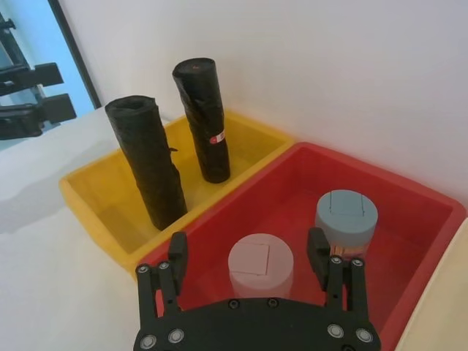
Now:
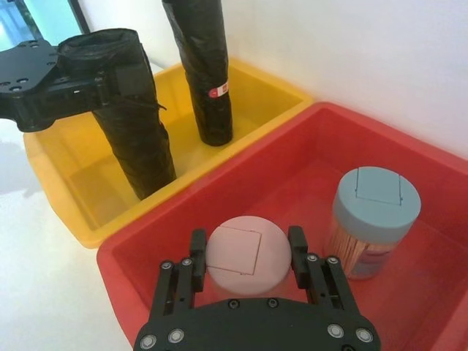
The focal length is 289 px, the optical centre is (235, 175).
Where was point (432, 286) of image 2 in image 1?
[401, 282]
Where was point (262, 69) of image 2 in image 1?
[251, 118]
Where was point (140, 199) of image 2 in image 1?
[156, 231]
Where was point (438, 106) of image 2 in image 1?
[388, 141]
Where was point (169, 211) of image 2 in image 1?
[188, 235]
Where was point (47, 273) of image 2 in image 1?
[81, 299]
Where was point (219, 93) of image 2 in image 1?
[217, 140]
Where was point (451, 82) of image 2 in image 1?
[393, 124]
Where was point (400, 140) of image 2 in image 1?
[363, 168]
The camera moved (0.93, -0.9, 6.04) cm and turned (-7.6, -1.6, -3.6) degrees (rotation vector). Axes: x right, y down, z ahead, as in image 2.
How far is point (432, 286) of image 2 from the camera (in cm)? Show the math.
Match in image 1: (401, 282)
Lens distortion: small
Without the rotation = (401, 282) rotated by (7.6, 1.6, 3.6) degrees = (399, 252)
Disparity in y = 252 − 286 = -34 px
Pixels from centre = 252 − 175 = 77 px
Depth = (focal length × move down − pixels from centre × move ahead) ÷ disparity = (289 × (-0.9) − 77 × 6.04) ÷ (-34) = (-260.1 − 465.08) ÷ (-34) = -725.18 ÷ (-34) = 21.3 cm
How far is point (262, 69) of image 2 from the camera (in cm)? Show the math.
Match in image 1: (251, 118)
Lens distortion: small
Without the rotation = (251, 118) rotated by (7.6, 1.6, 3.6) degrees = (265, 78)
Disparity in y = 78 − 69 = 9 px, too small to triangulate
Depth by eye ≈ 34.0 cm
